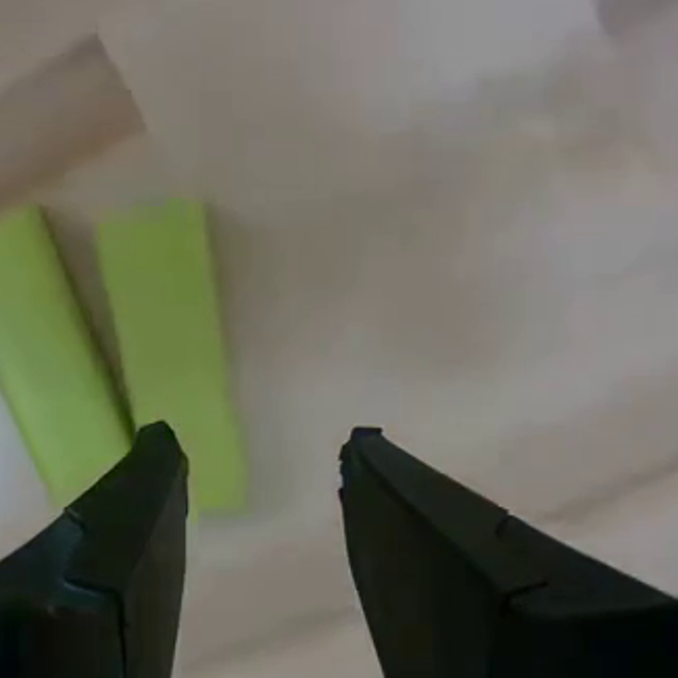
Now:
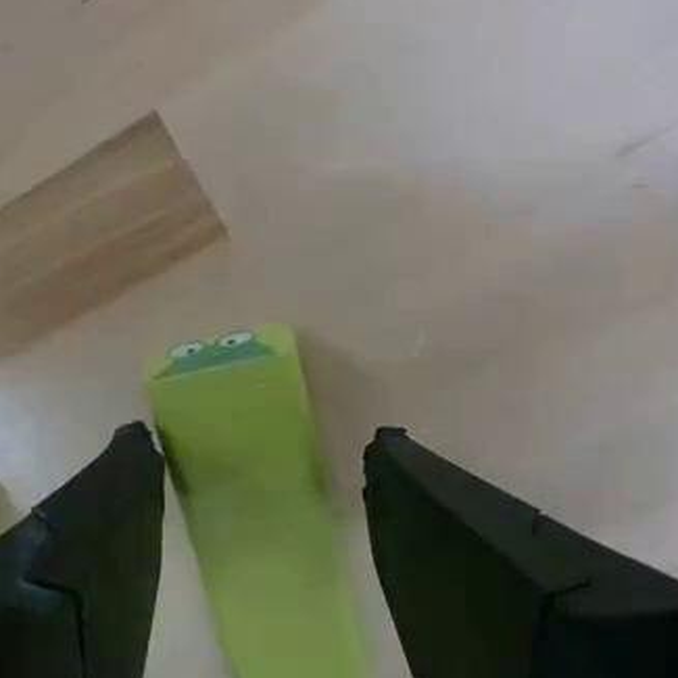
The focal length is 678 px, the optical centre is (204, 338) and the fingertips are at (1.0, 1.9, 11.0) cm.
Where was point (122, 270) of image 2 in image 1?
[73, 150]
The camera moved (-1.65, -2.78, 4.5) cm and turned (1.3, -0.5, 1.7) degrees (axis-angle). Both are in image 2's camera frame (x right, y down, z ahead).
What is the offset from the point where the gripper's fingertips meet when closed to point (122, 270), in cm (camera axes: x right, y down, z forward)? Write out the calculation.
Same point in image 1: (73, 150)
Lens distortion: small
Corrected for the turn = (73, 150) rotated by (-1.3, 0.5, -1.7) degrees = (75, 171)
Parallax in y = 171 − 270 = -99 px
Pixels from centre = 171 − 338 = -167 px
Depth = (focal length × move down − pixels from centre × move ahead) / parallax = (678 × (-2.78) − (-167) × 4.5) / (-99) = (-1884.84 − (-751.5)) / (-99) = -1133.34 / (-99) = 11.4 cm
Right of the camera = (x − centre x) × depth / focal length = (122 − 204) × 11.4 / 678 = -1.4 cm
Down from the camera = (y − centre y) × depth / focal length = (270 − 338) × 11.4 / 678 = -1.1 cm
From the fingertips = (right, down, depth) − fingertips = (-1.4, -1.1, 11.4) − (1.0, 1.9, 11.0) = (-2.4, -3.0, 0.4) cm
Between the fingers? no
